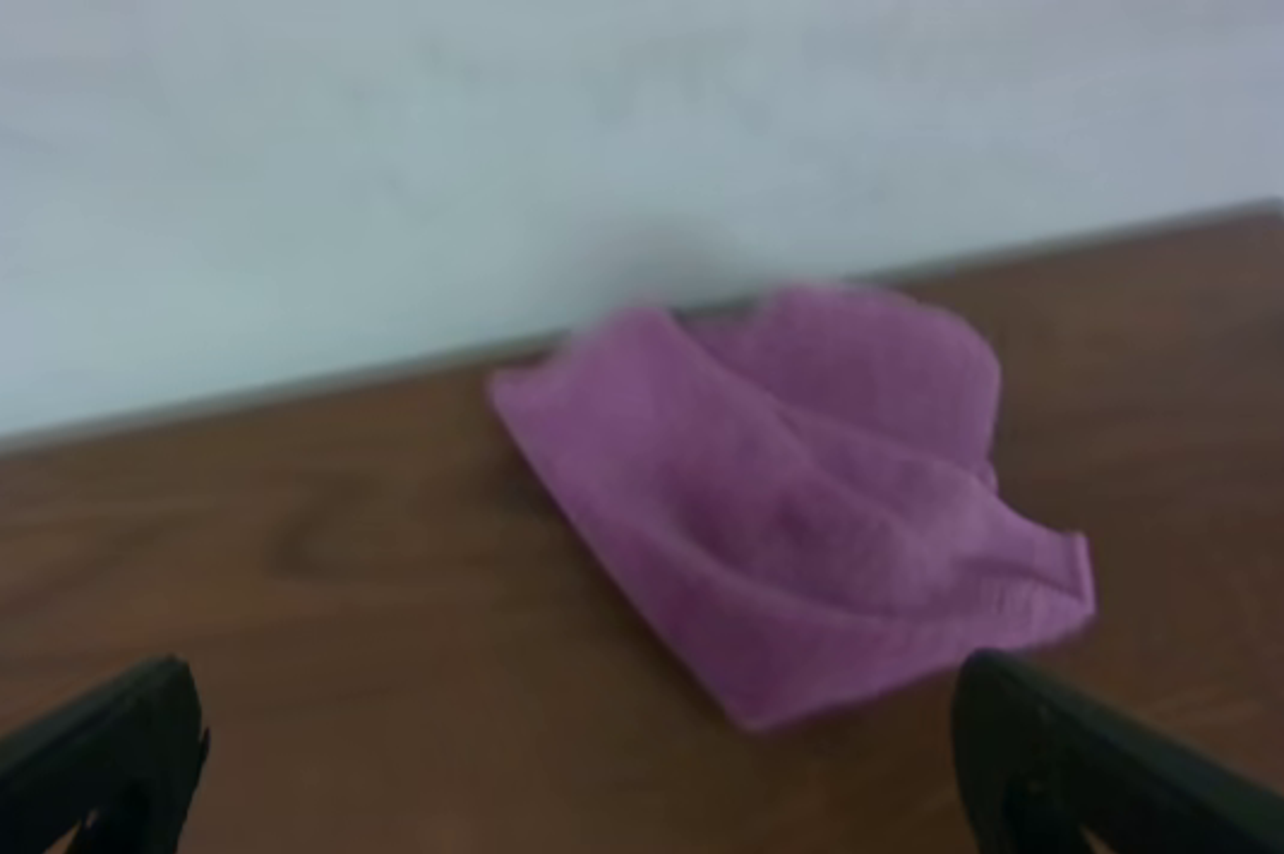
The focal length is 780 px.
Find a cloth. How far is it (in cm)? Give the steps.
Location: (754, 447)
Endpoints: (618, 582), (996, 399)
Apparent span = √((996 − 618)² + (582 − 399)²) = 420 px
Actual span ≈ 17.6 cm
Distance from the camera = focal length × actual span / apparent span = 780 × 17.6 / 420 = 32.7 cm
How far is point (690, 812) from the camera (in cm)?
25.9
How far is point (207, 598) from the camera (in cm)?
31.0
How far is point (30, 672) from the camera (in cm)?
29.5
